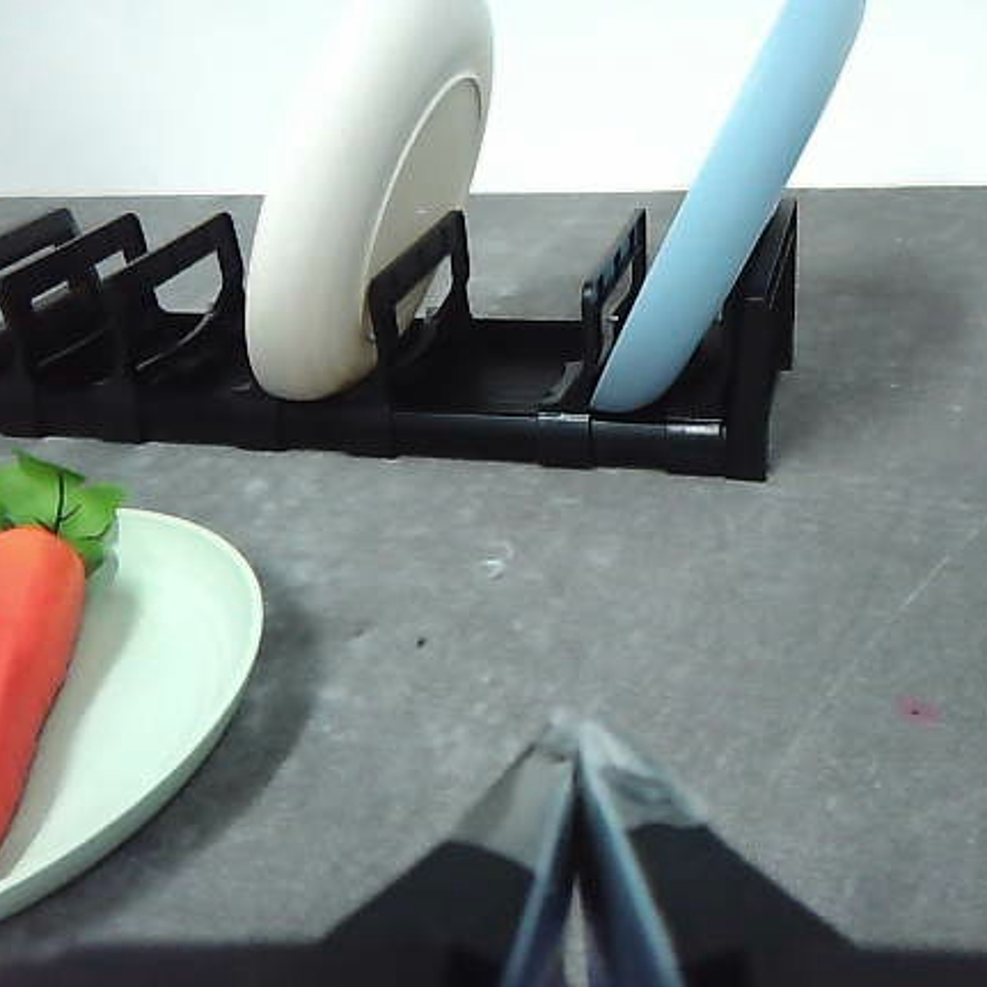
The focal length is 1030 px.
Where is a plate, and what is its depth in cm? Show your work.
Location: (731, 200)
Endpoints: (693, 185), (766, 223)
Span in the image = √((766 - 693)² + (223 - 185)²) = 82 px
Real span ≈ 2.8 cm
Distance from the camera = focal length × real span / span in the image = 1030 × 2.8 / 82 = 35.2 cm
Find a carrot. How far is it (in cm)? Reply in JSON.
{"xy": [28, 543], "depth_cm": 34.1}
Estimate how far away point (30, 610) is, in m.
0.32
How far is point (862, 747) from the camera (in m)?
0.29
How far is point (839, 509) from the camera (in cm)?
39.0
